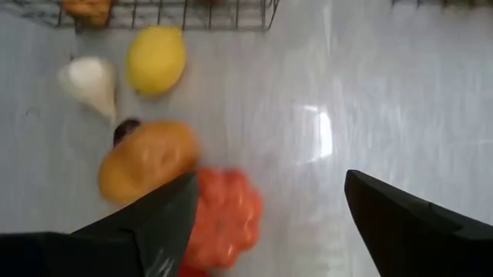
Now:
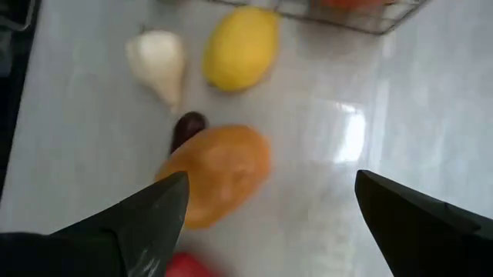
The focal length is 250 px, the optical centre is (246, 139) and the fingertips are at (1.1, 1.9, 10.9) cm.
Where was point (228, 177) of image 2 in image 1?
[157, 163]
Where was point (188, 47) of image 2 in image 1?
[116, 66]
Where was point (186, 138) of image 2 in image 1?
[121, 140]
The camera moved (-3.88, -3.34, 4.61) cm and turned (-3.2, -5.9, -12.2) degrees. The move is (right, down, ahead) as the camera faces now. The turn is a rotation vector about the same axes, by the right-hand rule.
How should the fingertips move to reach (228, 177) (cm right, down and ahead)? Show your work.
In image 1: (157, 163)
Lens distortion: small
With the camera's turn undone = (157, 163) rotated by (3.2, 5.9, 12.2) degrees = (184, 133)
Shift in x = 184 - 228 = -44 px
Pixels from centre = 184 - 246 = -62 px
Depth = (focal length · move right - pixels from centre · move ahead) / shift = (250 · (-3.88) - (-62) · 4.61) / (-44) = (-970 - (-285.82)) / (-44) = -684.18 / (-44) = 15.5 cm
Right of the camera = (x - centre x) · depth / focal length = (228 - 246) · 15.5 / 250 = -1.1 cm
Down from the camera = (y - centre y) · depth / focal length = (177 - 139) · 15.5 / 250 = 2.4 cm
From the fingertips = (right, down, depth) - fingertips = (-1.1, 2.4, 15.5) - (1.1, 1.9, 10.9) = (-2.2, 0.5, 4.6) cm
Between the fingers? no
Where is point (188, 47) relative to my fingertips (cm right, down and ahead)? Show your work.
In image 1: (116, 66)
Lens distortion: small, but the parallax is too slight for a reliable depth
Depth by eye ≈ 22.9 cm
Right of the camera = (x - centre x) · depth / focal length = (188 - 246) · 22.9 / 250 = -5.3 cm
Down from the camera = (y - centre y) · depth / focal length = (47 - 139) · 22.9 / 250 = -8.4 cm
From the fingertips = (right, down, depth) - fingertips = (-5.3, -8.4, 22.9) - (1.1, 1.9, 10.9) = (-6.4, -10.3, 12.0) cm
Between the fingers? no
